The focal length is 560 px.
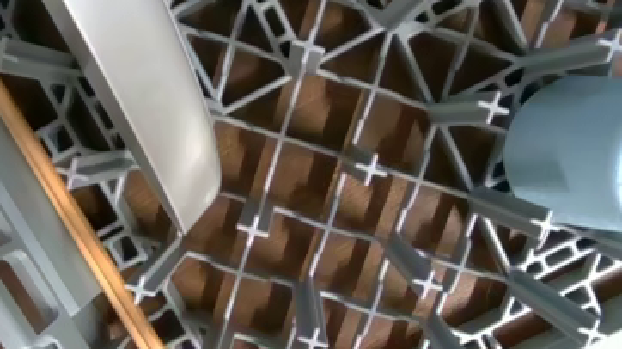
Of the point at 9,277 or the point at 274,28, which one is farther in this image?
the point at 274,28

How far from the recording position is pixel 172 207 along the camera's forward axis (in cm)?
15.9

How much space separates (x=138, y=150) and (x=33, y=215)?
0.160m

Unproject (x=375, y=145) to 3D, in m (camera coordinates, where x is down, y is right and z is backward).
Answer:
(-0.016, 0.036, -0.315)

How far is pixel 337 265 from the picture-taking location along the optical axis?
322 millimetres

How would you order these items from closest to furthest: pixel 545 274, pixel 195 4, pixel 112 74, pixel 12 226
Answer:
pixel 112 74
pixel 12 226
pixel 195 4
pixel 545 274

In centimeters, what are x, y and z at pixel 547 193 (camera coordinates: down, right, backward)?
(0.9, 10.9, -26.1)

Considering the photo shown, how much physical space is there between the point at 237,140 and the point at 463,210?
0.439 ft

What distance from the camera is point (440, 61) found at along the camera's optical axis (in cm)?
30.6

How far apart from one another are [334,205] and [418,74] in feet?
0.264

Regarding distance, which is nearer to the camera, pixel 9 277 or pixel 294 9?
pixel 9 277

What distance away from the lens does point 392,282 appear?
32.4cm

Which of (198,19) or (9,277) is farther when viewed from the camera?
(198,19)

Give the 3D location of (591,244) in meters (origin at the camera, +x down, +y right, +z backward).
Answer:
(0.040, 0.156, -0.313)

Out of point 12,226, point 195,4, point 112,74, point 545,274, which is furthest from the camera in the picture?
point 545,274

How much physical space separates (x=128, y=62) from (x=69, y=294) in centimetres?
17.7

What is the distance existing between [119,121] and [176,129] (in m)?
0.014

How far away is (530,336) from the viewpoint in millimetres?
330

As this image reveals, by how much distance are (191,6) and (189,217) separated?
0.154 m

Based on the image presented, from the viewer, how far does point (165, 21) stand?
0.433 ft

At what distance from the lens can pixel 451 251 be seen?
32.4 centimetres

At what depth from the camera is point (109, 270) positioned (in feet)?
0.949

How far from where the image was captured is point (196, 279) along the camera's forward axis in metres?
0.318
